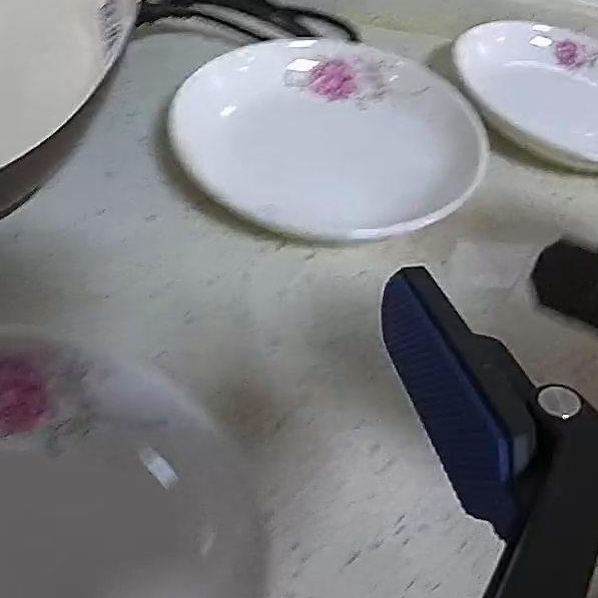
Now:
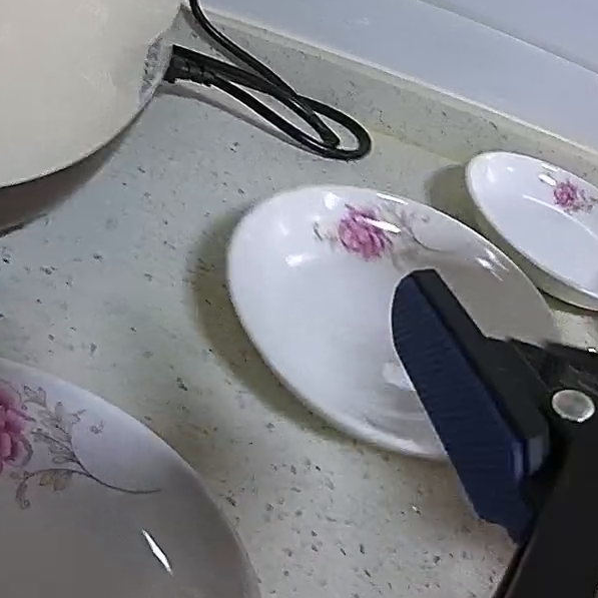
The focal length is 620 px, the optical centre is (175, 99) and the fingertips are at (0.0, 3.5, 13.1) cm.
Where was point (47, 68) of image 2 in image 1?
out of view
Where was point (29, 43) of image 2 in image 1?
out of view
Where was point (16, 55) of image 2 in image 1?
out of view
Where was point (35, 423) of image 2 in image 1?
[55, 379]
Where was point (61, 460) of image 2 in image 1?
[81, 408]
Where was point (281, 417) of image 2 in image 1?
[287, 330]
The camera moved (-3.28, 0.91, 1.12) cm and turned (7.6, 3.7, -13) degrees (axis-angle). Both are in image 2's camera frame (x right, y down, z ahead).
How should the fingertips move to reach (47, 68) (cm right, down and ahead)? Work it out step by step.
Same point in image 1: out of view, so can't triangulate
Depth ~ 19.9 cm
Right of the camera = (x - centre x) * depth / focal length = (47 - 175) * 19.9 / 620 = -4.1 cm
Down from the camera = (y - centre y) * depth / focal length = (68 - 99) * 19.9 / 620 = -1.0 cm
Offset = (right, down, depth) - fingertips = (-4.1, -1.0, 19.9) - (0.0, 3.5, 13.1) = (-4.1, -4.5, 6.8) cm
Is that point where the fingertips would close? no
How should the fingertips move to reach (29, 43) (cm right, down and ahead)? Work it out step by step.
Same point in image 1: out of view, so can't triangulate
Depth ~ 18.9 cm
Right of the camera = (x - centre x) * depth / focal length = (29 - 175) * 18.9 / 620 = -4.5 cm
Down from the camera = (y - centre y) * depth / focal length = (43 - 99) * 18.9 / 620 = -1.7 cm
Offset = (right, down, depth) - fingertips = (-4.5, -1.7, 18.9) - (0.0, 3.5, 13.1) = (-4.5, -5.2, 5.8) cm
Is that point where the fingertips would close? no
